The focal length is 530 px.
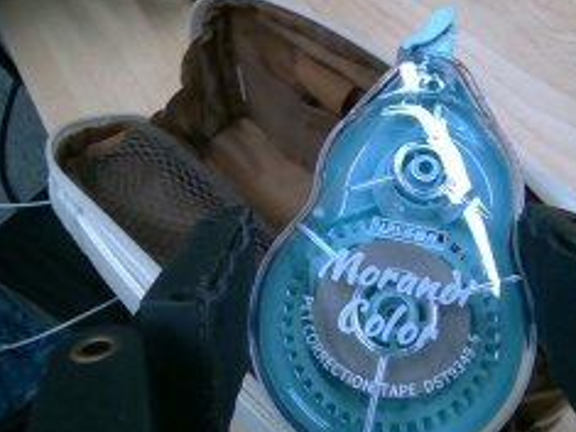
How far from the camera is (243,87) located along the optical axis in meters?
0.269

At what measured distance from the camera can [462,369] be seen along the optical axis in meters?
0.079

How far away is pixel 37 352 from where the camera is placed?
31.9cm

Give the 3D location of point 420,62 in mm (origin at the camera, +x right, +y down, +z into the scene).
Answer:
(24, -27, 93)

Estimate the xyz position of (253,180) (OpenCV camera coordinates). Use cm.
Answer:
(-1.7, -1.9, 28.6)

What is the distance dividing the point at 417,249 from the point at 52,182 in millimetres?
171

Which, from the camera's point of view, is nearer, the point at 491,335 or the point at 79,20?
the point at 491,335

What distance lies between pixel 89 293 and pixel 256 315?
0.290 meters

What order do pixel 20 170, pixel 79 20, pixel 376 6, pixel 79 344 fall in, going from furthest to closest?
pixel 20 170
pixel 79 20
pixel 376 6
pixel 79 344

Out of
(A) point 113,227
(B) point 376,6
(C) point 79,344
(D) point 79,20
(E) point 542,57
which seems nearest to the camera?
(C) point 79,344

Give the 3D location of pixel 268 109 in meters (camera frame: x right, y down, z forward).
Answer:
(-0.009, -0.053, 0.265)

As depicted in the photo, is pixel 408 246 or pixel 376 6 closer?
pixel 408 246

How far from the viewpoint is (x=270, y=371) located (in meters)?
0.084

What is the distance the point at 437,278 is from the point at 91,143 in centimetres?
21.1

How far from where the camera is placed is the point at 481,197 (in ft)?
0.276

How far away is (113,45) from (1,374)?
0.664 ft

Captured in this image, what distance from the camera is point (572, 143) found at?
25.9cm

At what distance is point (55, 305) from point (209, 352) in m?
0.316

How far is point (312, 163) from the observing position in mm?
269

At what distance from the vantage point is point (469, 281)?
81 millimetres

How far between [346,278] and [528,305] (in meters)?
0.031

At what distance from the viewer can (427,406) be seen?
7.8 cm

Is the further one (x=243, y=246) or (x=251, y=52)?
(x=251, y=52)
